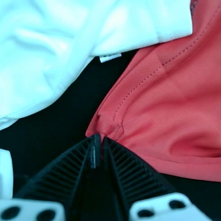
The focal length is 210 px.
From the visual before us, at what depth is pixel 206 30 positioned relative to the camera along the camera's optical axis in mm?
120

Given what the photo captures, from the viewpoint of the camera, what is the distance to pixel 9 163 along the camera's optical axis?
0.536 feet

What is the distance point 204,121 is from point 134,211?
9.6 centimetres

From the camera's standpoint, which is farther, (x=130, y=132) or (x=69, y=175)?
(x=130, y=132)

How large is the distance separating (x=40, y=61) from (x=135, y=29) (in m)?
0.058

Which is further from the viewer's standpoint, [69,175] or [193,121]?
[193,121]

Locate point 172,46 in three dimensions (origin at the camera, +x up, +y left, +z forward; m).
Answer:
(0.039, -0.037, 0.125)

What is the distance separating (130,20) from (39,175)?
9.1cm

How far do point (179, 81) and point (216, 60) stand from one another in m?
0.027

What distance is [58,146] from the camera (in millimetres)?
169

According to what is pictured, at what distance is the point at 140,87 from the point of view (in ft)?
0.439

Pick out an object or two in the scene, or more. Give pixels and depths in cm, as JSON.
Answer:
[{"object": "white shirt", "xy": [36, 54], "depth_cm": 12.3}, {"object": "red shirt", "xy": [193, 92], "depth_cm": 13.9}]

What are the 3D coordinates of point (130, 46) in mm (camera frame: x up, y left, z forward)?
(37, -12, 121)

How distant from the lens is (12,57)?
0.410 ft

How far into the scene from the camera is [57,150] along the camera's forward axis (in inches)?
6.73

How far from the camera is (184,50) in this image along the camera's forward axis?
125mm

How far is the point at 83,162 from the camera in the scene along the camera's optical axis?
10.4 cm

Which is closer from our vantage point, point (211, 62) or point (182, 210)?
point (182, 210)
